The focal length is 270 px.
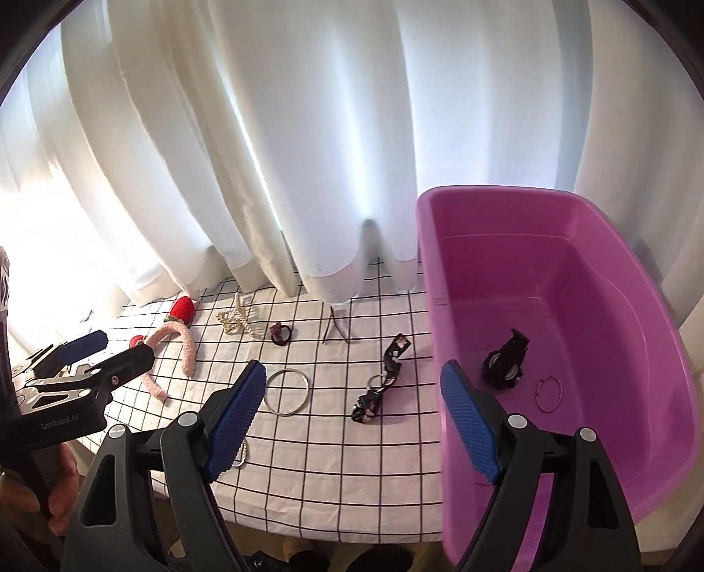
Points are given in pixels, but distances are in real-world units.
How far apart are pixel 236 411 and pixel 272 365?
1.063 ft

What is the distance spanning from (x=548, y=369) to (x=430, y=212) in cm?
27.5

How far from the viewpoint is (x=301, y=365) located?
38.3cm

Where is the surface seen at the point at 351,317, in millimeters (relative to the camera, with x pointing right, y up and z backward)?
(-4, -28, -422)

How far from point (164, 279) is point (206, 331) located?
0.203m

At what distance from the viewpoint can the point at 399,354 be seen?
346 mm

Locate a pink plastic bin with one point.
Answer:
(616,308)

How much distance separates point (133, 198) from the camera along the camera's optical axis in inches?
12.02

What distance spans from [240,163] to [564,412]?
0.539m

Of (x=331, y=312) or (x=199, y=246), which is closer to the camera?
(x=331, y=312)

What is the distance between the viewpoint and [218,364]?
0.404 meters

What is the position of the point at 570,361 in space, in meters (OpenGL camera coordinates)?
(0.314, -0.088, -0.293)

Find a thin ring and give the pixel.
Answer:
(548,393)

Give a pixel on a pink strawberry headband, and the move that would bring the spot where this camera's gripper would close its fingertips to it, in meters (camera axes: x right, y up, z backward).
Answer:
[174,351], offset (-0.350, -0.064, -0.308)

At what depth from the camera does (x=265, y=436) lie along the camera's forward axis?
0.319m

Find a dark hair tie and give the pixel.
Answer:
[280,333]

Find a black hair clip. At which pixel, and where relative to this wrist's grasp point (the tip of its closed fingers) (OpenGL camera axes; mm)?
(505, 358), offset (177, -32, -147)

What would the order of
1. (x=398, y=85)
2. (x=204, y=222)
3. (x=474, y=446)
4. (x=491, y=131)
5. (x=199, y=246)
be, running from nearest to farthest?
(x=474, y=446)
(x=398, y=85)
(x=491, y=131)
(x=204, y=222)
(x=199, y=246)

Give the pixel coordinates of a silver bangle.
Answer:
[288, 392]

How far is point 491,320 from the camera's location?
0.370 meters

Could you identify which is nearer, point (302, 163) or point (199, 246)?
point (302, 163)

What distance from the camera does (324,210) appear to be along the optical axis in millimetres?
323

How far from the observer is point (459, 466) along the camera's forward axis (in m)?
0.120
